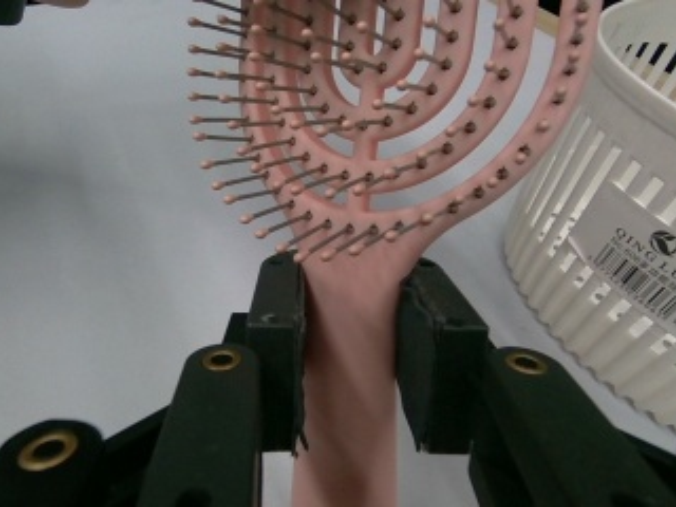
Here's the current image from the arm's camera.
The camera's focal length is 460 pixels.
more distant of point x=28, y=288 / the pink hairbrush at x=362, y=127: point x=28, y=288
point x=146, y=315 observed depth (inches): 7.3
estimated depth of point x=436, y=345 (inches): 2.8
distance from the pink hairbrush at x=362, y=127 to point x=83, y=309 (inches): 6.2
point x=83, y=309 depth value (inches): 7.2
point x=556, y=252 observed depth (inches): 7.1
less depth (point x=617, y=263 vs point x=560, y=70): point x=560, y=70
